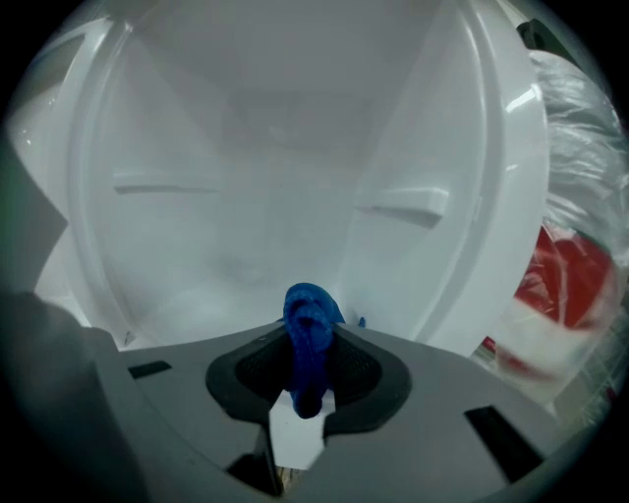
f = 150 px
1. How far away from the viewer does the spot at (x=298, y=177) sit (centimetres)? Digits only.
17.5
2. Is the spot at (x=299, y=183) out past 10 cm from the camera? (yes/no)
yes
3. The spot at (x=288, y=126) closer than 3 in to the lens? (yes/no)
no
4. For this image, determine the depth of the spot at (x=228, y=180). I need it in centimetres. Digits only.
18.0
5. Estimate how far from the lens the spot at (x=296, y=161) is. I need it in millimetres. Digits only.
169
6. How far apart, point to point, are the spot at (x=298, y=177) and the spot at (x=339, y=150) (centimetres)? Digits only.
6.0
